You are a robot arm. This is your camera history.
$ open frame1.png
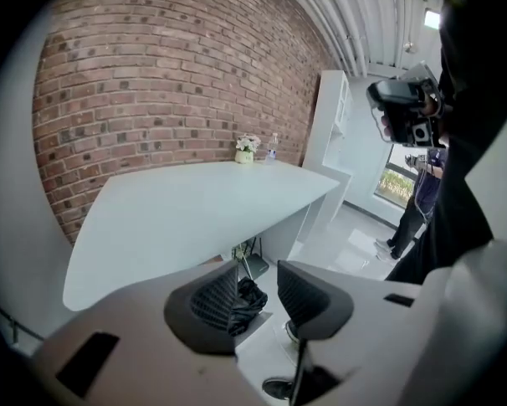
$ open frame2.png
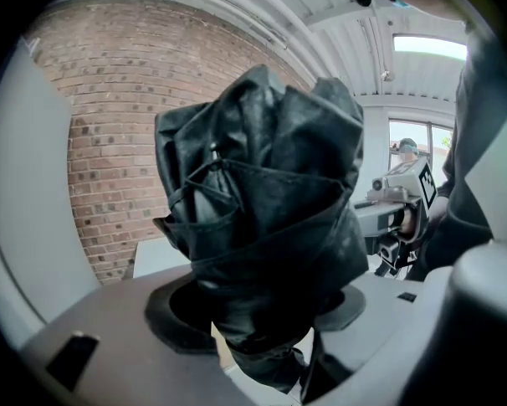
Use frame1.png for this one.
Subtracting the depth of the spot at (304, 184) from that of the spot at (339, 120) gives 0.618 metres.
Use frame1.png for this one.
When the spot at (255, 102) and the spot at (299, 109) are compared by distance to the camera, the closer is the spot at (255, 102).
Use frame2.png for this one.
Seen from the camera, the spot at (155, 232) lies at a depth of 0.656 metres.
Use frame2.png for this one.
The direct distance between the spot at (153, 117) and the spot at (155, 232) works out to 0.663 metres.
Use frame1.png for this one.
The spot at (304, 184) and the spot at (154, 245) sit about 0.640 metres from each other.
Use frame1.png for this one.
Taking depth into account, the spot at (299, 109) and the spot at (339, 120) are 0.614 metres apart.
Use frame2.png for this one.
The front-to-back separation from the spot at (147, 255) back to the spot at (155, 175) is 0.092 metres.
